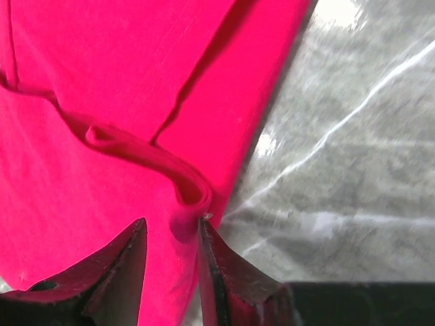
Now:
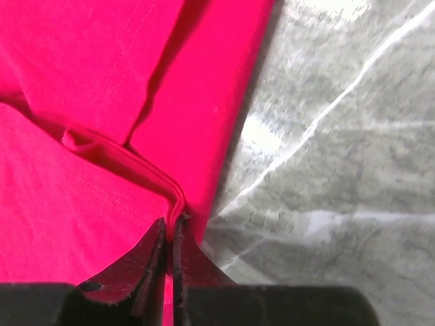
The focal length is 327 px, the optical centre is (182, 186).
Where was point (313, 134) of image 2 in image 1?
[323, 146]
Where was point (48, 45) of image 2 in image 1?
[82, 52]
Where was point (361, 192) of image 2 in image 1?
[362, 197]
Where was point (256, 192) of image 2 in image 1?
[269, 193]
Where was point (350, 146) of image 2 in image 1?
[354, 158]
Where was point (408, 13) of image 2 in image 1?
[408, 53]
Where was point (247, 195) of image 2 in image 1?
[261, 196]
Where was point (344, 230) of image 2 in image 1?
[345, 229]
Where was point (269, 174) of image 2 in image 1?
[282, 178]
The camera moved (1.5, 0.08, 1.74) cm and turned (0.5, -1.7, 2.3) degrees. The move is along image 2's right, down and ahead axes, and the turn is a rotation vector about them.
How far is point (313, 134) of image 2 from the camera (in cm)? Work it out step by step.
Same point in image 1: (323, 146)
Lens distortion: small
With the camera's turn undone = (323, 146) rotated by (-0.5, 1.7, -2.3) degrees = (333, 142)
Parallax in x = 333 - 313 = 20 px
Pixels from centre = 333 - 182 = 151 px
Depth = (focal length × move right - pixels from centre × move ahead) / parallax = (327 × 1.5 - 151 × 1.74) / 20 = (490.5 - 262.74) / 20 = 227.76 / 20 = 11.4 cm
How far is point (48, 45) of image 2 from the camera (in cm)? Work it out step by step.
Same point in image 1: (82, 52)
Lens distortion: small
With the camera's turn undone = (82, 52) rotated by (-0.5, 1.7, -2.3) degrees = (88, 60)
Parallax in x = 88 - 48 = 40 px
Pixels from centre = 88 - 182 = -94 px
Depth = (focal length × move right - pixels from centre × move ahead) / parallax = (327 × 1.5 - (-94) × 1.74) / 40 = (490.5 - (-163.56)) / 40 = 654.06 / 40 = 16.4 cm
